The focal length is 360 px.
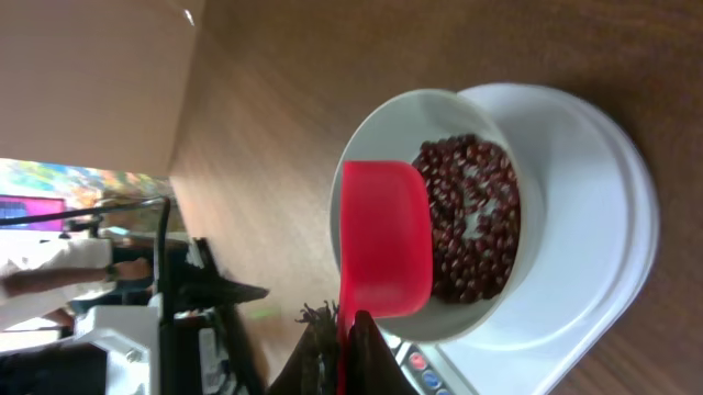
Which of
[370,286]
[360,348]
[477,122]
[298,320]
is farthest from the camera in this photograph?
[298,320]

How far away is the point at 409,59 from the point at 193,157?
23.63 inches

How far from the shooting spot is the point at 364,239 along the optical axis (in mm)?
107

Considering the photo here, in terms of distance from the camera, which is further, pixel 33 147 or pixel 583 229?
pixel 33 147

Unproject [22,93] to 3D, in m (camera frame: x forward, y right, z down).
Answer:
(0.693, -0.639, -0.202)

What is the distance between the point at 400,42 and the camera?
0.993ft

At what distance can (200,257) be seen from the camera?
678mm

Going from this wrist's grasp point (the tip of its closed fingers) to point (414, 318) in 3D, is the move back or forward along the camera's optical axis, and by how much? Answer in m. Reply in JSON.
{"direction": "forward", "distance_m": 0.092}

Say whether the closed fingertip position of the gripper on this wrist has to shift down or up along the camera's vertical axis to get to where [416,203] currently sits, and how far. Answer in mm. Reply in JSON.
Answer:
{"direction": "up", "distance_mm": 33}

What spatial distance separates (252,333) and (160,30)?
670 millimetres

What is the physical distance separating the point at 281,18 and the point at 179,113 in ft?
1.691

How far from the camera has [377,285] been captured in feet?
0.345

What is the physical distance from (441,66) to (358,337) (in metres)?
0.241

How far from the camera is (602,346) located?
178mm

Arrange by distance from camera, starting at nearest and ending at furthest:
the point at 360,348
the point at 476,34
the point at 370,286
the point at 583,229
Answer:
the point at 360,348 → the point at 370,286 → the point at 583,229 → the point at 476,34

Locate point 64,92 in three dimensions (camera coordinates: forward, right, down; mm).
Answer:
(728, -586, -215)

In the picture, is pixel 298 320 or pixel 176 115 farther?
pixel 176 115

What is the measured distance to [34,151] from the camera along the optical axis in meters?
0.748

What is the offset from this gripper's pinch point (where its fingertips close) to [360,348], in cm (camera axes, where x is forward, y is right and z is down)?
(-2.4, 0.3, -0.5)

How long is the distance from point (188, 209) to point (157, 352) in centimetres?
65.1

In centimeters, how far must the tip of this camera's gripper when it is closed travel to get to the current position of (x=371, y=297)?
1.4

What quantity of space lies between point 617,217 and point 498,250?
0.051 metres

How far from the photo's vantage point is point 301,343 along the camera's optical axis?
0.237ft

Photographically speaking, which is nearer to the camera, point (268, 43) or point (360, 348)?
point (360, 348)

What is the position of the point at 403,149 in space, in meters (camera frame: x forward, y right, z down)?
(0.220, 0.034, -0.029)

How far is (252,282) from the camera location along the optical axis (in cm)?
50.0

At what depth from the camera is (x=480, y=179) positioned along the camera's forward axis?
18.6cm
